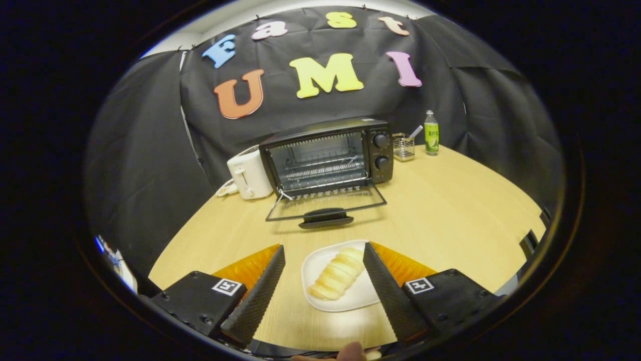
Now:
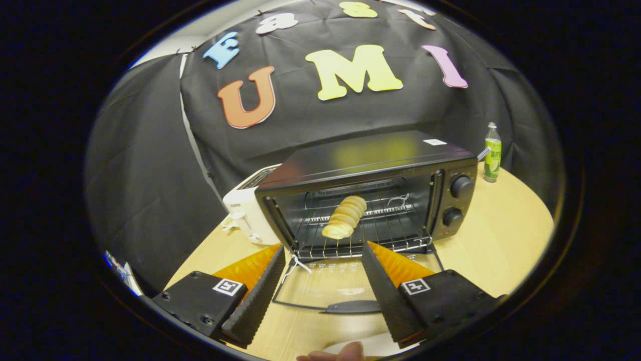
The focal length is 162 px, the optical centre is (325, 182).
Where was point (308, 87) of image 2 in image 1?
[290, 87]
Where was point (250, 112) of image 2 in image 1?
[241, 106]
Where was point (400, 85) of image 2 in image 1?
[361, 86]
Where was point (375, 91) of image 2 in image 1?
[341, 91]
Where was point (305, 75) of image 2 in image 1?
[288, 78]
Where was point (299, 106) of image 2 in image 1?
[282, 102]
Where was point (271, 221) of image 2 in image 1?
[266, 168]
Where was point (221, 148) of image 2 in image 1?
[214, 135]
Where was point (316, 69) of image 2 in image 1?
[296, 74]
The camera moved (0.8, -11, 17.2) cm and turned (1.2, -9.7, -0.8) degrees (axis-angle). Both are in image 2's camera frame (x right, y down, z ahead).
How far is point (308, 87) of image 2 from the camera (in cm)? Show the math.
Match in image 1: (290, 87)
Lens distortion: too large to triangulate
Estimated depth ~ 52.1 cm
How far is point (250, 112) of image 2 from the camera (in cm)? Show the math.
Match in image 1: (241, 106)
Lens distortion: too large to triangulate
Estimated depth ~ 57.5 cm
